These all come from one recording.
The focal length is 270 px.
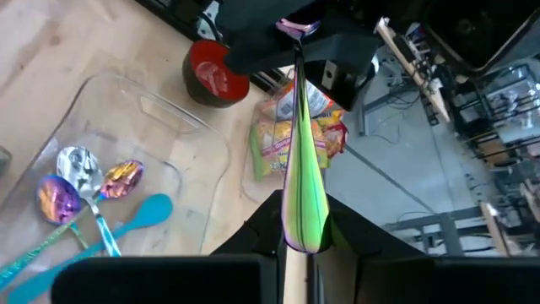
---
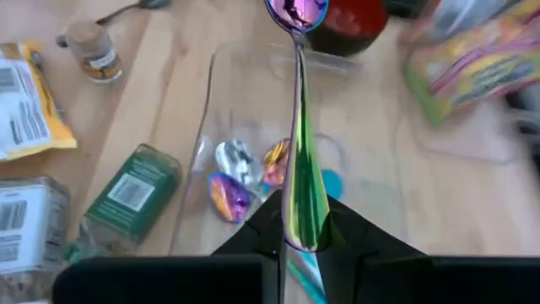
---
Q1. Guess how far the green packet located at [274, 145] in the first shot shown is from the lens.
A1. Depth: 494 millimetres.

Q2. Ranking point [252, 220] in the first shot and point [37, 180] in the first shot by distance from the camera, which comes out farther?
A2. Point [37, 180] in the first shot is further.

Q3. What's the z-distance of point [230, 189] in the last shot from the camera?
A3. It's 258 millimetres away.

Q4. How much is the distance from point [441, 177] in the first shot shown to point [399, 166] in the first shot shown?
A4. roughly 1540 millimetres

